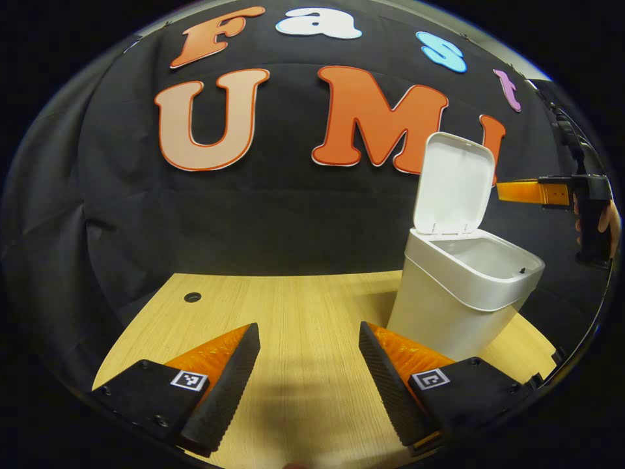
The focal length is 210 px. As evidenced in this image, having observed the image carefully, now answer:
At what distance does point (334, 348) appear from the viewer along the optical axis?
0.382m

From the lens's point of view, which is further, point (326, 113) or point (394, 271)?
point (394, 271)

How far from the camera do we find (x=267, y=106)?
0.348 metres

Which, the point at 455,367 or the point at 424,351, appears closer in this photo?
the point at 455,367

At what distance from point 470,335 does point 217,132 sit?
0.575 m

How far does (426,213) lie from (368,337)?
22.6 centimetres

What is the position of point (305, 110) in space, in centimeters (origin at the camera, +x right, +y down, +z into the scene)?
(-1.4, -29.2, 36.2)

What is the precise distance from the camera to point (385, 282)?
1.945 feet

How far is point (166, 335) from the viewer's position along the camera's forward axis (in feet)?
1.095

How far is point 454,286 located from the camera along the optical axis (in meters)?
0.187

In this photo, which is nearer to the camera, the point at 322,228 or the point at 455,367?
the point at 455,367

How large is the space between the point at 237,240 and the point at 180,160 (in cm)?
25.9

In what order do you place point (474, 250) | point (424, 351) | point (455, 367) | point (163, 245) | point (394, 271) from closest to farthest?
point (455, 367) → point (424, 351) → point (474, 250) → point (163, 245) → point (394, 271)

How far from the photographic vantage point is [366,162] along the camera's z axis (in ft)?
1.429

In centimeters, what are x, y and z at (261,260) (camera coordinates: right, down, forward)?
(-13.1, 7.5, 52.1)

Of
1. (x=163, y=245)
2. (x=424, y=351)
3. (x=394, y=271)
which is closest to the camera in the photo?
(x=424, y=351)

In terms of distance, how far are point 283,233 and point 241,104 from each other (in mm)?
351

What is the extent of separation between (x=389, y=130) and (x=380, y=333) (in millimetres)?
454

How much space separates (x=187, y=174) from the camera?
15.51 inches

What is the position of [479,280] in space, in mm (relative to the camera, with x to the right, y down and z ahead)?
(169, 52, 157)

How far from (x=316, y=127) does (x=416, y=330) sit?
462mm

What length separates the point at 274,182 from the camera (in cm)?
43.5

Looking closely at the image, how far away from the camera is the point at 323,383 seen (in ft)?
0.963
